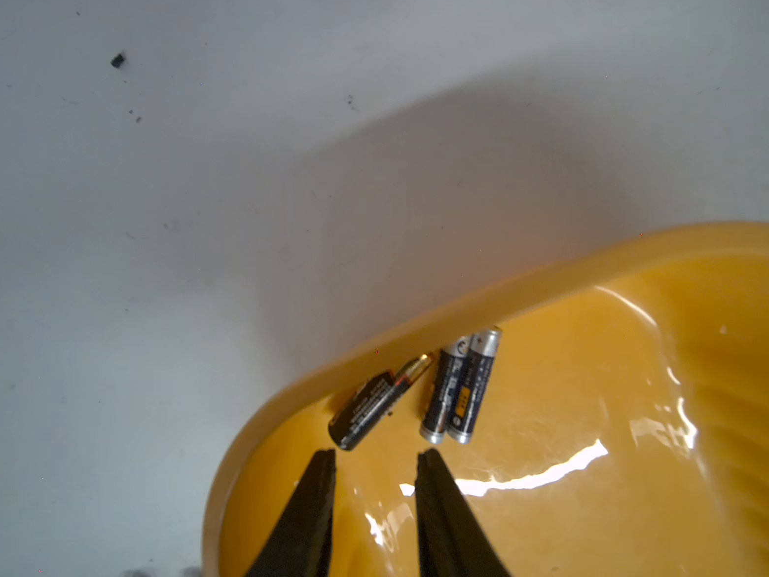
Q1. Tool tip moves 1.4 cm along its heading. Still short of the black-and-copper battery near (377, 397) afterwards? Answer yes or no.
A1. yes

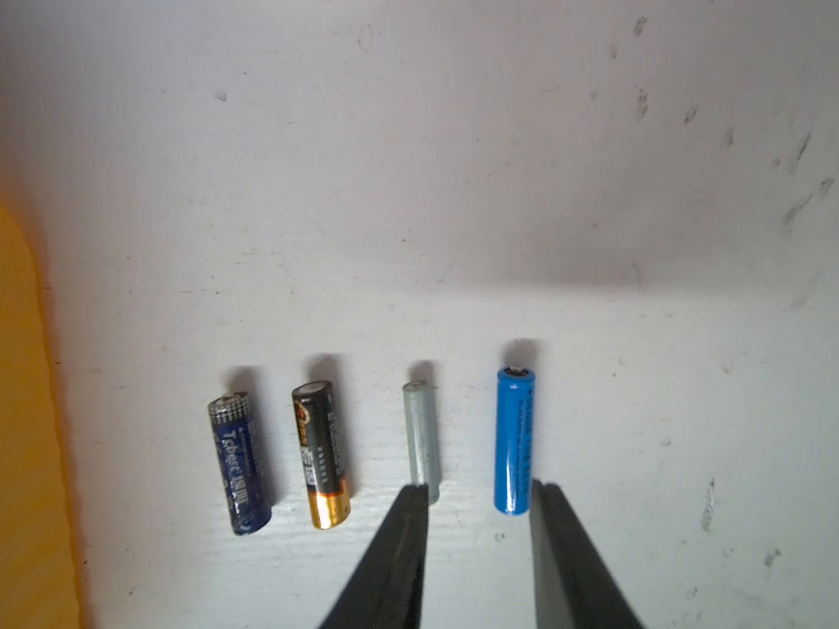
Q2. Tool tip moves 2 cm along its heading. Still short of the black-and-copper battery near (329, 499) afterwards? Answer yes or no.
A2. yes

